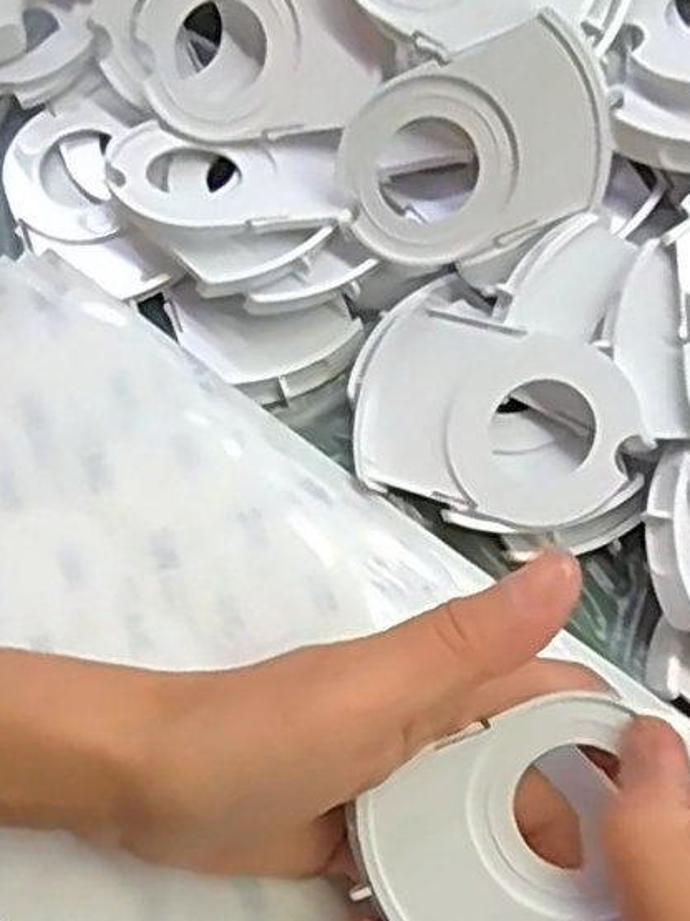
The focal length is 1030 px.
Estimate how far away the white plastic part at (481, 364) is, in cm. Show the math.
Opposite edges: (350, 378), (630, 482)
Physical size ≈ 8.8 cm
Size in the image = √((630 − 350)² + (482 − 378)²) = 299 px
Distance = focal length × physical size / size in the image = 1030 × 8.8 / 299 = 30.3 cm
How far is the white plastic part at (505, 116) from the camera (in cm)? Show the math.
Opposite edges: (347, 206), (606, 91)
Physical size ≈ 8.2 cm
Size in the image = √((606 − 347)² + (206 − 91)²) = 283 px
Distance = focal length × physical size / size in the image = 1030 × 8.2 / 283 = 29.8 cm
